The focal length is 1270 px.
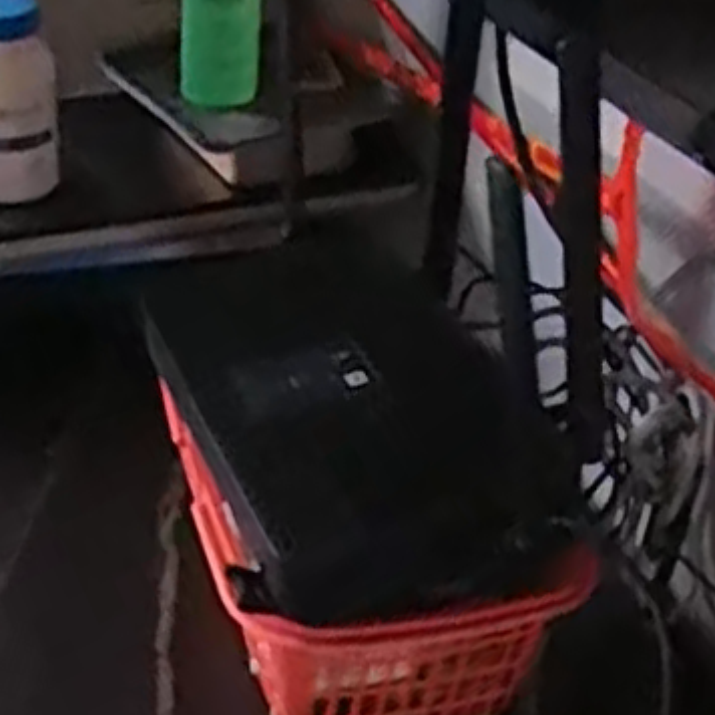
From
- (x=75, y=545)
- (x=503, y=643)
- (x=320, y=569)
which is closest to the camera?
(x=320, y=569)

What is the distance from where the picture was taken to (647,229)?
1.884 ft

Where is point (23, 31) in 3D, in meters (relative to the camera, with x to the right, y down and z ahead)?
(-0.177, -0.173, 0.675)

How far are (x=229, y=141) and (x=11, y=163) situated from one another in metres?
0.128

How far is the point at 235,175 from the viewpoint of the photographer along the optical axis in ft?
2.446

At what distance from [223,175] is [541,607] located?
0.358 metres

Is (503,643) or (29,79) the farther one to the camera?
(29,79)

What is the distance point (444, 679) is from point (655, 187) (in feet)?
0.757

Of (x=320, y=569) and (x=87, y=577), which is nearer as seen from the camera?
(x=320, y=569)

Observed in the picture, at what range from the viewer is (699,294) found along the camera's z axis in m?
0.585

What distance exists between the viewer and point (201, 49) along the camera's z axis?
0.749 m

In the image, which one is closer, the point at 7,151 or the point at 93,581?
the point at 93,581

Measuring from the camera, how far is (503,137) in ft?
2.200

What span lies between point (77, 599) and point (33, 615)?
0.023 meters

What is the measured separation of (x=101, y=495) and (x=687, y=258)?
30.4cm

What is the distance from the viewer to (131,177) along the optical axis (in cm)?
73.7

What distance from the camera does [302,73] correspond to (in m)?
0.803

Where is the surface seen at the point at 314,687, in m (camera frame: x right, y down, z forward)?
(-0.017, 0.128, 0.491)

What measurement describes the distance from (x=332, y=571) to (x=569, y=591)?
0.097m

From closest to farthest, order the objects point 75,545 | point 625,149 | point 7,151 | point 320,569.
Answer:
1. point 320,569
2. point 625,149
3. point 75,545
4. point 7,151

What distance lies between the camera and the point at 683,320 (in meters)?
0.596

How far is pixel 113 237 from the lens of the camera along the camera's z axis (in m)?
0.742

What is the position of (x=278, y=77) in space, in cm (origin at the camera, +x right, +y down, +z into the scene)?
(-4.9, -17.3, 79.0)
